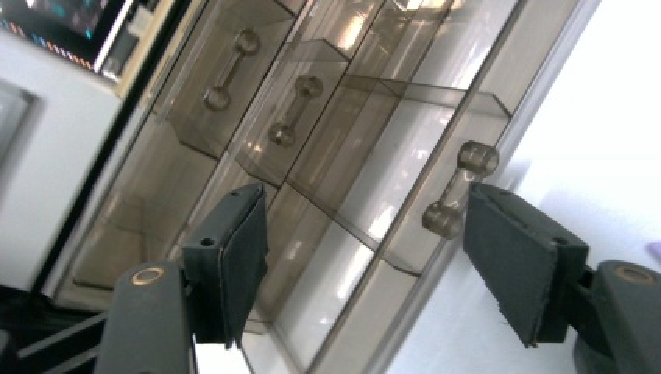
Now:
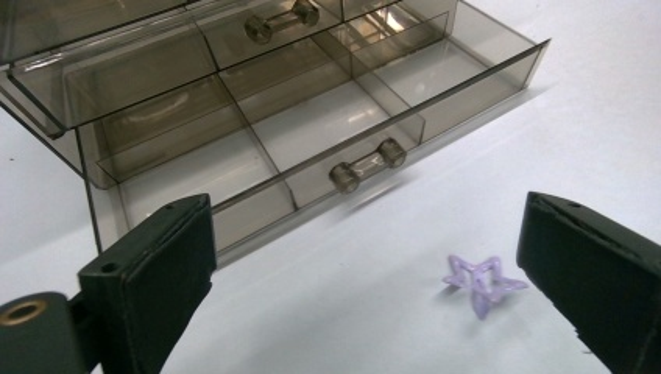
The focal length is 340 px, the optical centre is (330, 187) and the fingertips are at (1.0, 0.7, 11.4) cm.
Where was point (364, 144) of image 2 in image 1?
[441, 169]
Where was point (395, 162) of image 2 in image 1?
[487, 167]
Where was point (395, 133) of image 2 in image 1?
[470, 127]
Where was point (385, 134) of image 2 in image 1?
[457, 143]
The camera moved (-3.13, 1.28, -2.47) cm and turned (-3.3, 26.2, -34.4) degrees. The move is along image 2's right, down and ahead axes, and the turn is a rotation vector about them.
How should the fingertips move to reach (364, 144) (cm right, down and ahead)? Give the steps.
In image 1: (441, 169)
Lens distortion: small
With the camera's turn undone = (441, 169) rotated by (3.3, -26.2, 34.4) degrees = (287, 170)
Disparity in x = 287 - 364 = -77 px
Pixels from centre = 287 - 330 = -43 px
Depth = (focal length * move right - pixels from centre * move ahead) / disparity = (340 * (-3.13) - (-43) * (-2.47)) / (-77) = (-1064.2 - 106.21) / (-77) = -1170.41 / (-77) = 15.2 cm
Right of the camera = (x - centre x) * depth / focal length = (364 - 330) * 15.2 / 340 = 1.5 cm
Down from the camera = (y - centre y) * depth / focal length = (144 - 187) * 15.2 / 340 = -1.9 cm
From the fingertips = (right, down, depth) - fingertips = (1.5, -1.9, 15.2) - (1.0, 0.7, 11.4) = (0.5, -2.6, 3.8) cm
Would the fingertips close on that exact spot? no
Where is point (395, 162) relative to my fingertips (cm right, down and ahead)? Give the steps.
In image 1: (487, 167)
Lens distortion: small
With the camera's turn undone = (487, 167) rotated by (3.3, -26.2, 34.4) degrees = (321, 191)
Disparity in x = 321 - 395 = -74 px
Pixels from centre = 321 - 330 = -9 px
Depth = (focal length * move right - pixels from centre * move ahead) / disparity = (340 * (-3.13) - (-9) * (-2.47)) / (-74) = (-1064.2 - 22.23) / (-74) = -1086.43 / (-74) = 14.7 cm
Right of the camera = (x - centre x) * depth / focal length = (395 - 330) * 14.7 / 340 = 2.8 cm
Down from the camera = (y - centre y) * depth / focal length = (162 - 187) * 14.7 / 340 = -1.1 cm
From the fingertips = (right, down, depth) - fingertips = (2.8, -1.1, 14.7) - (1.0, 0.7, 11.4) = (1.8, -1.8, 3.3) cm
Would the fingertips close on that exact spot? no
